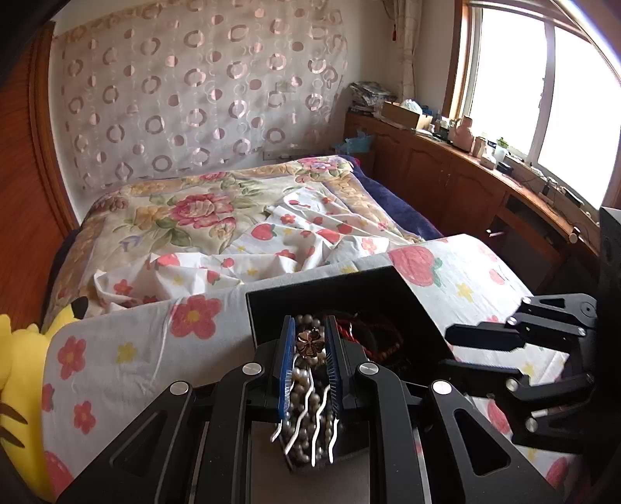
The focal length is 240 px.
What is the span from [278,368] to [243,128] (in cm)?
194.0

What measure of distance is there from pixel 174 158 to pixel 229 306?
5.909 feet

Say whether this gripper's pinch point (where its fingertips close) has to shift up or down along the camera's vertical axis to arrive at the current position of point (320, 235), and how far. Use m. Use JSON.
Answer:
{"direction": "up", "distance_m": 0.120}

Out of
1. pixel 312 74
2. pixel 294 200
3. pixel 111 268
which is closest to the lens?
pixel 111 268

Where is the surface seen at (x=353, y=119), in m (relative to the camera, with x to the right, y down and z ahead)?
(0.376, -1.258, 1.786)

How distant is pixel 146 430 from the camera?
0.044 m

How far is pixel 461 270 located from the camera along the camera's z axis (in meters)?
0.293

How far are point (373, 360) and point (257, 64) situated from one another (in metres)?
1.946

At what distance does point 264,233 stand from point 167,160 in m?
1.383

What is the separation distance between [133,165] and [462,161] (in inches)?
88.50

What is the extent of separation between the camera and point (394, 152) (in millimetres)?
1528

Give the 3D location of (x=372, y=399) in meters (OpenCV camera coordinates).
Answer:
(0.020, 0.045, 0.067)

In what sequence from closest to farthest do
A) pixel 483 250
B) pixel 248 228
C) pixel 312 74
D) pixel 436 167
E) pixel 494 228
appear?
pixel 483 250
pixel 248 228
pixel 494 228
pixel 436 167
pixel 312 74

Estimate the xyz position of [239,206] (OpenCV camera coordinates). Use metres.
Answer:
(-0.273, -0.223, 0.880)

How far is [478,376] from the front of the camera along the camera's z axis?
0.097 m

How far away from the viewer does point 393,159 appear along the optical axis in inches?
61.34

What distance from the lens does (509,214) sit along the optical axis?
89.5 centimetres

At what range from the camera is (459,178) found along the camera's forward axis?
1.131m

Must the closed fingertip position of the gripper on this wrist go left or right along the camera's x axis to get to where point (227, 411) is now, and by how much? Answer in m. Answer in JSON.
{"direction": "left", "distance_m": 0.024}

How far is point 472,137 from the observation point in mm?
1127

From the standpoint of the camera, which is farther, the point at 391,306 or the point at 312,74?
the point at 312,74

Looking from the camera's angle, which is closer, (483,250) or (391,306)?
(391,306)

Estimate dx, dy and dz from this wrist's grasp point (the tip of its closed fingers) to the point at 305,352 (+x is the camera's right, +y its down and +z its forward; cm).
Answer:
(-0.3, 2.7, 2.7)

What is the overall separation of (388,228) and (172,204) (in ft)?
2.882

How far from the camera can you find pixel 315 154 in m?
1.945

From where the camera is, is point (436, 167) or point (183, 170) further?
point (183, 170)

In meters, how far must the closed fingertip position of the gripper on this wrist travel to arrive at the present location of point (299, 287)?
0.052
